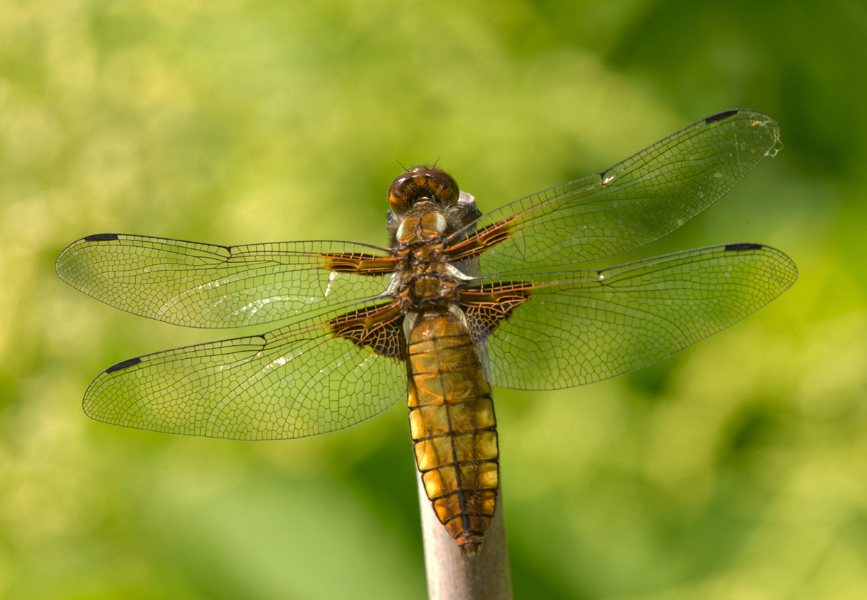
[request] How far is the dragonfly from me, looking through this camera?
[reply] Approx. 7.8 cm.
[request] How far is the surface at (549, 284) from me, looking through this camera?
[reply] Approx. 7.9 cm.
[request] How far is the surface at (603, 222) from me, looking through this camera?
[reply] Approx. 8.3 cm.
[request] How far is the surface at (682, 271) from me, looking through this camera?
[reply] Approx. 7.9 cm.
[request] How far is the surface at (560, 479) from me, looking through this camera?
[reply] Approx. 10.8 cm.
